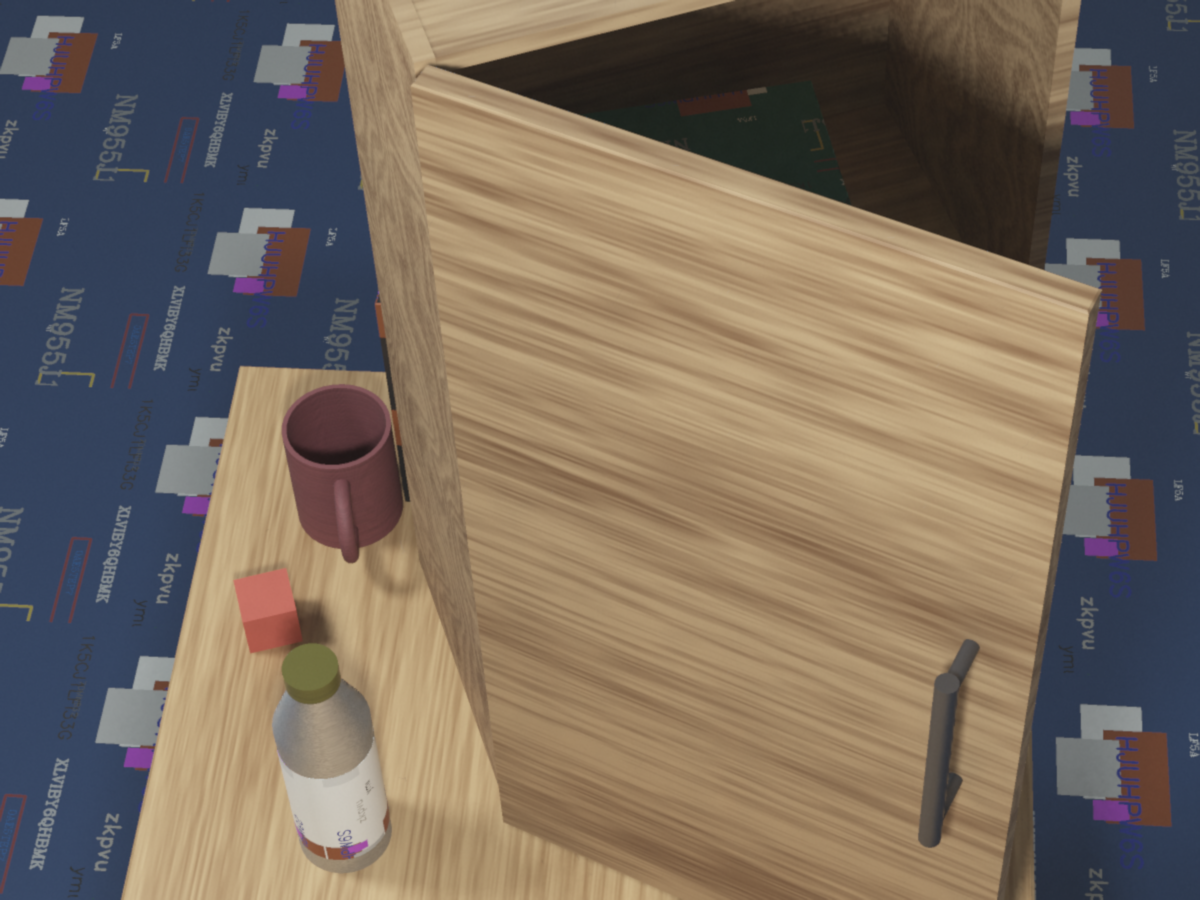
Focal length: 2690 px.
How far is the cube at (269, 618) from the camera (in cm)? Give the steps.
Physical size: about 4.5 cm
Edge pixels: (259, 574), (276, 646)
Size in pixels = sqrt((276 - 259)^2 + (646 - 574)^2) = 74 px
Distance = focal length * physical size / size in pixels = 2690 * 4.5 / 74 = 163.6 cm
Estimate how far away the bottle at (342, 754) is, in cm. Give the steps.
Physical size: about 5.2 cm
Edge pixels: (281, 767), (376, 748)
Size in pixels = sqrt((376 - 281)^2 + (767 - 748)^2) = 97 px
Distance = focal length * physical size / size in pixels = 2690 * 5.2 / 97 = 144.2 cm
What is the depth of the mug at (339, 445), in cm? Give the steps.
Physical size: about 10.1 cm
Edge pixels: (328, 386), (360, 547)
Size in pixels = sqrt((360 - 328)^2 + (547 - 386)^2) = 164 px
Distance = focal length * physical size / size in pixels = 2690 * 10.1 / 164 = 165.7 cm
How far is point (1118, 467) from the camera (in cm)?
258.0
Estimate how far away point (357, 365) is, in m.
2.697
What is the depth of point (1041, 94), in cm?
124.7
